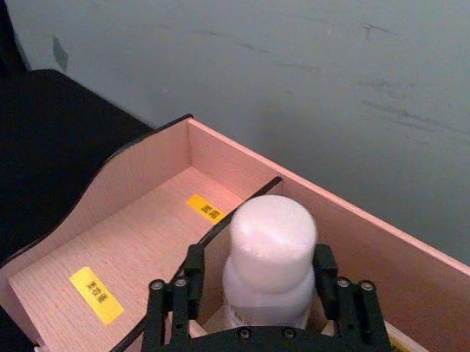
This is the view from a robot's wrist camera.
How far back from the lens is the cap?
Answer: Approx. 13.2 cm.
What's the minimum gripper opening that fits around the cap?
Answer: Approx. 3.6 cm.
